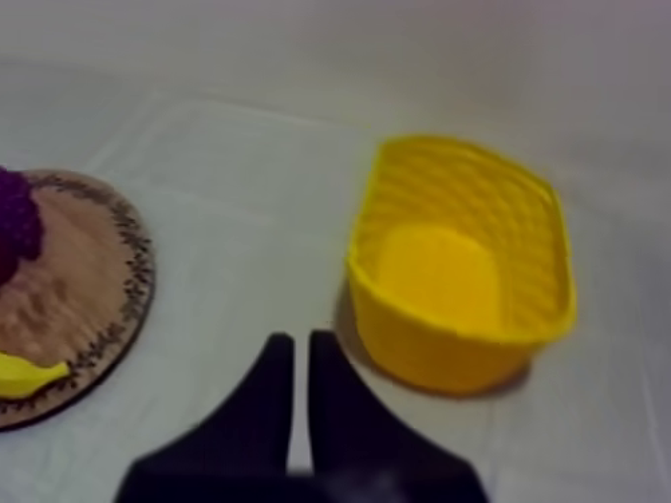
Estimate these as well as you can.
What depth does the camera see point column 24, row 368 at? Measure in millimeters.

324 millimeters

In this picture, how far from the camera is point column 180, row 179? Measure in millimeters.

530 millimeters

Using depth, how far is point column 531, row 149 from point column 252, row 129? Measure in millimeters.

343 millimeters

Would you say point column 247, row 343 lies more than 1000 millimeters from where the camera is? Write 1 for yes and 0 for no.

0

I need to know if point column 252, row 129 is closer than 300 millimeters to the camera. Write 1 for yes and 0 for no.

0

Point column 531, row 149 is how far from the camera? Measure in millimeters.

606 millimeters

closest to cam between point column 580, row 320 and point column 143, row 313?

Point column 143, row 313

